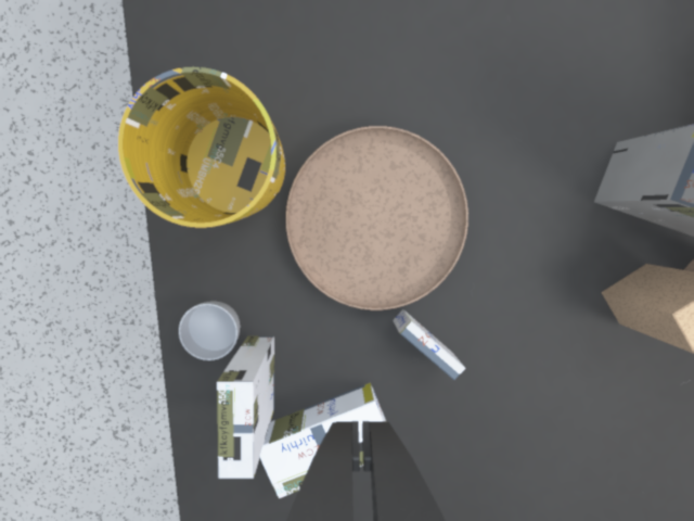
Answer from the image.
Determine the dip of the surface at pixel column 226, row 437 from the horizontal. Approximately 0 degrees.
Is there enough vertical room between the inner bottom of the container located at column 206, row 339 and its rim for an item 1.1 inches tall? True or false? False.
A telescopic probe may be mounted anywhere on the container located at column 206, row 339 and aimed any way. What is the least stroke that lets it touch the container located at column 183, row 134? Approximately 2.6 inches.
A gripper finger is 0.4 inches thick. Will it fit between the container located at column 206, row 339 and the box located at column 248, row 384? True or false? False.
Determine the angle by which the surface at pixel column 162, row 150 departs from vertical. Approximately 4 degrees.
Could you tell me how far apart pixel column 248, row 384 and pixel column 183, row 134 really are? Approximately 7.2 inches.
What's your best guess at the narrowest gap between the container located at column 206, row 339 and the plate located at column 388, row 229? Approximately 2.5 inches.
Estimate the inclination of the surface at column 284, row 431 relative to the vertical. Approximately 1 degree.
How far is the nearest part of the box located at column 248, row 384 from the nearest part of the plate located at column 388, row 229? Approximately 2.2 inches.
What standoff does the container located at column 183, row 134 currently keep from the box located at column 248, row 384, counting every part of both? Approximately 3.6 inches.
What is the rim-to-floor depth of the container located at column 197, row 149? Approximately 3.5 inches.
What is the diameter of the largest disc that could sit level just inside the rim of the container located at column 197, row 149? Approximately 3.2 inches.
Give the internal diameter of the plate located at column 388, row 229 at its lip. Approximately 5.4 inches.
